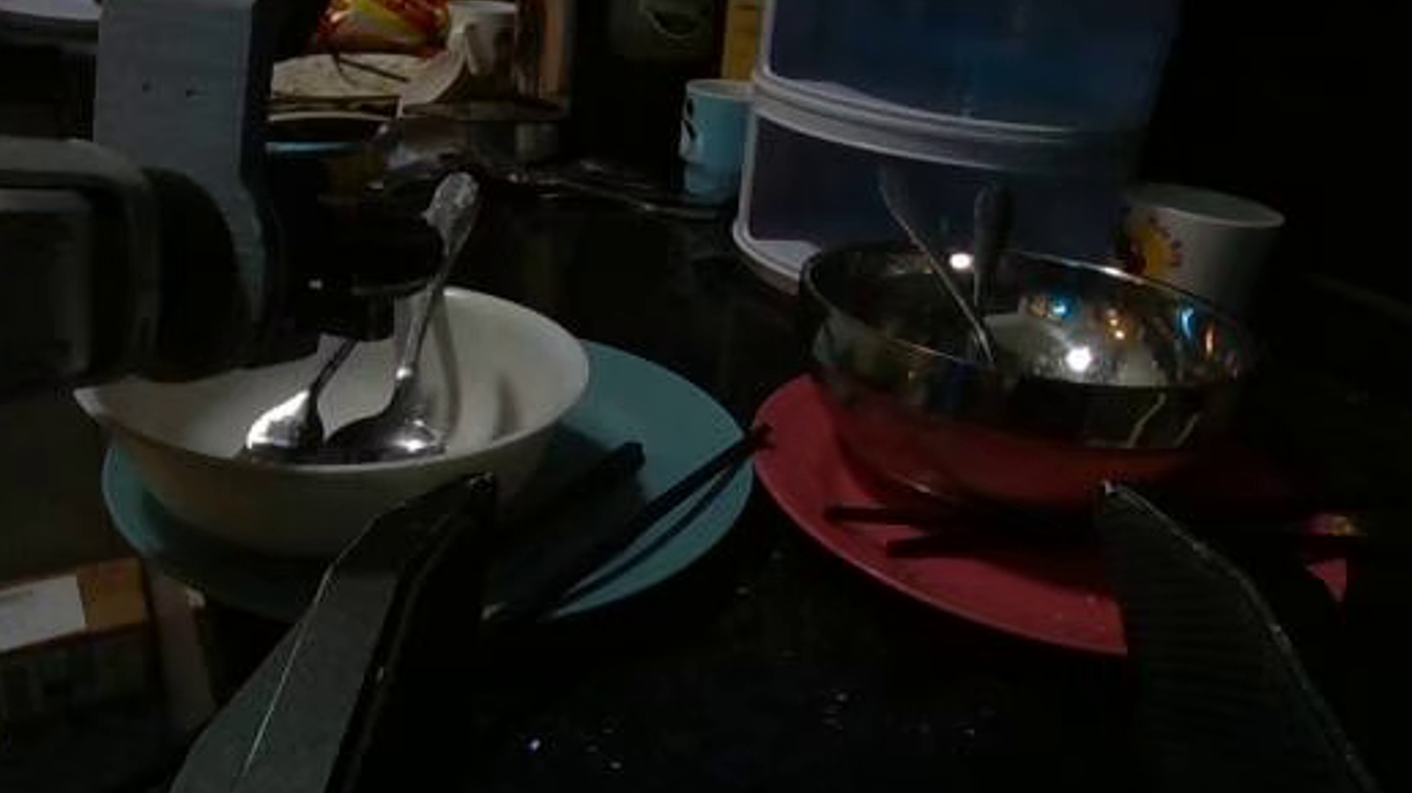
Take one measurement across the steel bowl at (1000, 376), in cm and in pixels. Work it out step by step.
Real span: about 14.0 cm
Edge pixels: (810, 357), (1235, 400)
Span in the image = sqrt((1235 - 810)^2 + (400 - 357)^2) = 427 px
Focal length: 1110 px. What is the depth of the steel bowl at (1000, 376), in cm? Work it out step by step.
Depth = focal length * real span / span in the image = 1110 * 14.0 / 427 = 36.4 cm
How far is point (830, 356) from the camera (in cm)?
39.1
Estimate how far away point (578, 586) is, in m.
0.319
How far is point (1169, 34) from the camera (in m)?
0.581
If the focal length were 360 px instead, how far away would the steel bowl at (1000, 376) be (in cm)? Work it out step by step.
Depth = focal length * real span / span in the image = 360 * 14.0 / 427 = 11.8 cm
